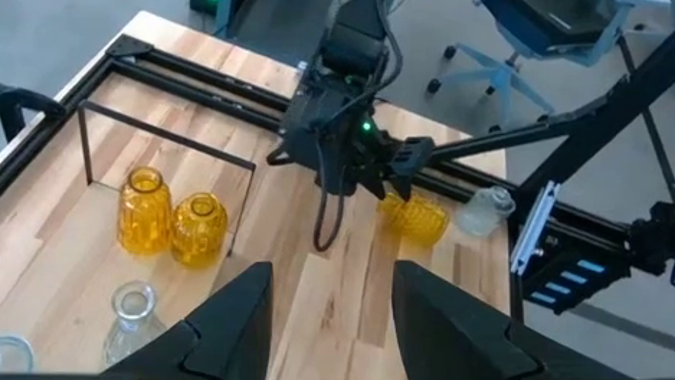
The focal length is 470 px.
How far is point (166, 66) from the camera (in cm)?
81.4
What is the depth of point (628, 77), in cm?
59.4
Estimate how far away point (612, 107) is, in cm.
61.1
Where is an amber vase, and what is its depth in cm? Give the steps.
Pixel: (416, 218)
Edges: (383, 201), (444, 231)
Size in pixels = sqrt((444 - 383)^2 + (231 - 201)^2) = 68 px
Actual size ≈ 10.1 cm
Depth = focal length * actual size / size in pixels = 470 * 10.1 / 68 = 69.8 cm
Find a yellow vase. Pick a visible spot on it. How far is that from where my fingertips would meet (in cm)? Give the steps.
Where the fingertips would meet: at (339, 284), depth ≈ 11.0 cm
Yellow vase: at (144, 210), depth ≈ 49.9 cm
Ahead = object depth - fingertip depth = 49.9 - 11.0 = 38.9 cm
Right of the fingertips ≈ -17.3 cm
Down from the fingertips ≈ -1.0 cm
Total distance = sqrt(ahead^2 + right^2 + down^2) = sqrt(38.9^2 + (-17.3)^2 + (-1.0)^2) = 42.6 cm
